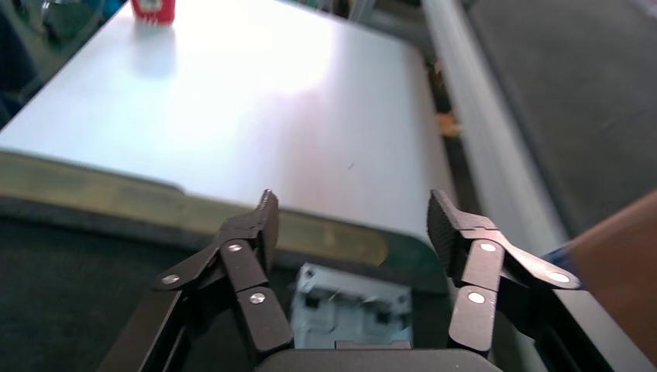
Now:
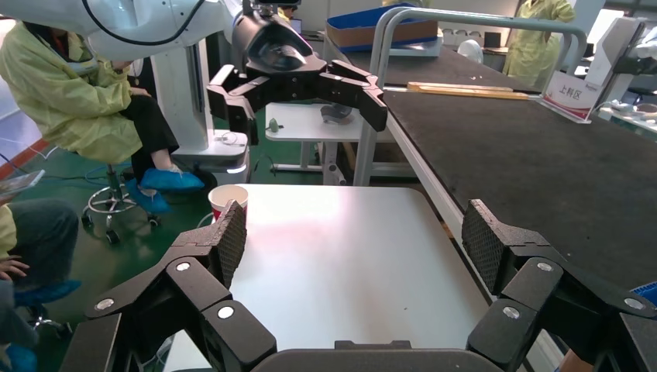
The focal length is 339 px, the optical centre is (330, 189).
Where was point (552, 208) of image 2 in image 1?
[597, 69]
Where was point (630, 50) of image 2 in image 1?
out of view
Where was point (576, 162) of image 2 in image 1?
[641, 37]
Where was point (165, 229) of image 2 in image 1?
hidden
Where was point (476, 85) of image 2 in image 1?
out of view
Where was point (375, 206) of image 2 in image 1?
[357, 42]
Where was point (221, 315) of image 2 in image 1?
on the gripper
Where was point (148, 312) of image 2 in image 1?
on the gripper
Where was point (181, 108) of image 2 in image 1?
out of view
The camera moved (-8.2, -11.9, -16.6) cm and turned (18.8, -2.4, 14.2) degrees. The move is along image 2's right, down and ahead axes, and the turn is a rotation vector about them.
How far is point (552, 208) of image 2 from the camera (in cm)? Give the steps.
In image 1: (597, 69)
Lens distortion: small
Without the rotation = (597, 69) rotated by (-18.8, 2.4, -14.2) degrees = (573, 123)
Parallax in y = 123 − 208 = -85 px
Pixels from centre = 123 − 189 = -66 px
Depth = (focal length × move down − pixels from centre × move ahead) ÷ parallax = (339 × (-11.9) − (-66) × (-16.6)) ÷ (-85) = (-4034.1 − 1095.6) ÷ (-85) = -5129.7 ÷ (-85) = 60.3 cm
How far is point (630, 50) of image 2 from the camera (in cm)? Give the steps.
In image 1: out of view, so can't triangulate
Estimated depth ≈ 277.8 cm
